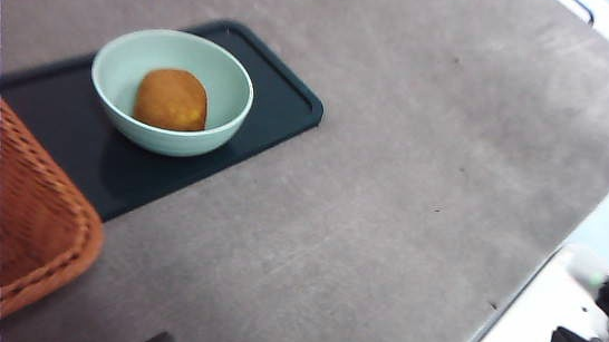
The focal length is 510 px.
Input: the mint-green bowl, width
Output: approximately 120 mm
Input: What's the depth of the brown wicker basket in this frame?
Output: approximately 327 mm
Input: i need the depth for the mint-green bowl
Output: approximately 422 mm
